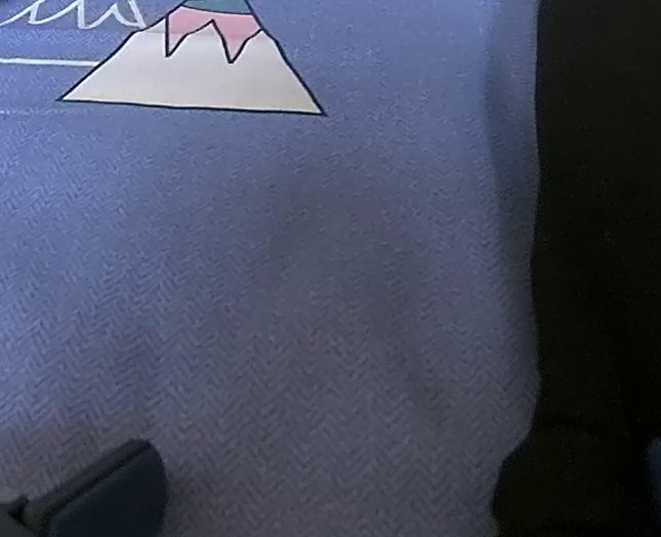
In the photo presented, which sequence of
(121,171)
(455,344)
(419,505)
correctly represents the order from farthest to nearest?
(121,171) → (455,344) → (419,505)

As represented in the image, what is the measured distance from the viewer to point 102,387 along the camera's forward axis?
0.17m

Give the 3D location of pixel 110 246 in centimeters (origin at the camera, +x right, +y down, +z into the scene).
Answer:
(-6.0, -0.6, 20.1)

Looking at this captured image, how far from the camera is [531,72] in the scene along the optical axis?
27.0 centimetres

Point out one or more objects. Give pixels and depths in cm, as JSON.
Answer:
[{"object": "blue printed bedsheet", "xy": [210, 307], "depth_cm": 18.9}]

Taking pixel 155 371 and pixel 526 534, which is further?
pixel 155 371

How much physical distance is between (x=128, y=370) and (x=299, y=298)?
0.154 feet

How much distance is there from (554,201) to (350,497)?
8.9 cm

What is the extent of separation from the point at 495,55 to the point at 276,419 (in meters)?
0.17

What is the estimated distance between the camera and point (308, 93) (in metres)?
0.25

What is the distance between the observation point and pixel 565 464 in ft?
0.46

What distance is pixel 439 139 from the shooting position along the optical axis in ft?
0.79

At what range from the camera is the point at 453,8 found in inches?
11.78

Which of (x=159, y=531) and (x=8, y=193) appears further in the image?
(x=8, y=193)

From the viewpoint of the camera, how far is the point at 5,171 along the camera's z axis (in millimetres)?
220

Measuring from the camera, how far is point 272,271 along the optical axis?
19.8 centimetres

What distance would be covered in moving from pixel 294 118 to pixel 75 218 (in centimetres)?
7.8

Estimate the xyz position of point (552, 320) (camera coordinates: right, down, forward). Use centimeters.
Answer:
(5.0, 1.2, 16.8)
